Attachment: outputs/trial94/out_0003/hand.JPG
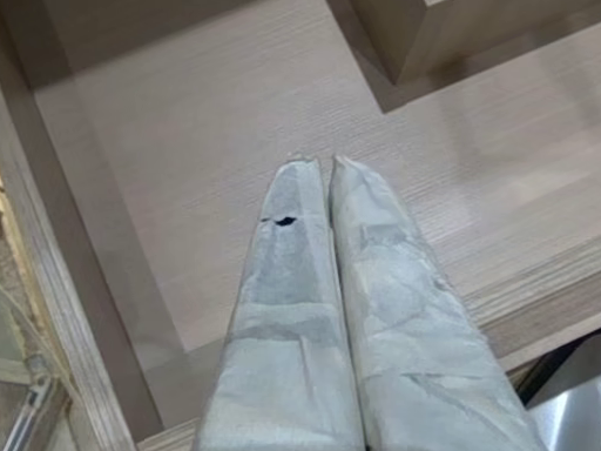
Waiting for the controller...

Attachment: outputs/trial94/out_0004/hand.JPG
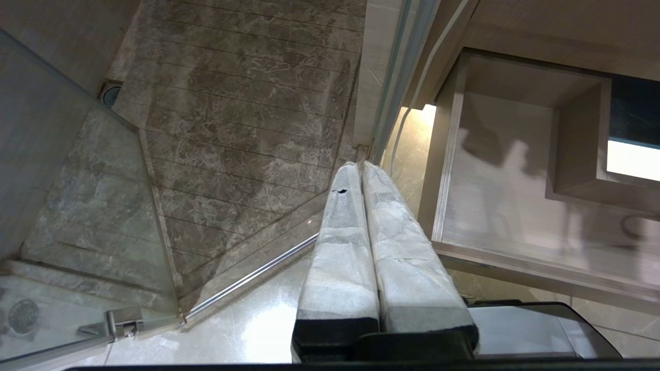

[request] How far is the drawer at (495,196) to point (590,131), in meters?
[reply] A string stretched from the drawer at (495,196) to point (590,131) would measure 0.185m.
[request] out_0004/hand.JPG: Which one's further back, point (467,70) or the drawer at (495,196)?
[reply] Ranking point (467,70) and the drawer at (495,196) by depth, the farther comes out as the drawer at (495,196).
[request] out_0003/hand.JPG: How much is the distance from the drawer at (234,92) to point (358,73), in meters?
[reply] A straight line from the drawer at (234,92) to point (358,73) would be 0.084m long.
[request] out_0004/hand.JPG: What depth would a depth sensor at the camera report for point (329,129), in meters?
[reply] From where the picture was taken, point (329,129) is about 0.888m away.
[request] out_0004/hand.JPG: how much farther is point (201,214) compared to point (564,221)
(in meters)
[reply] The camera's distance to point (201,214) is greater than its distance to point (564,221) by 0.175m.
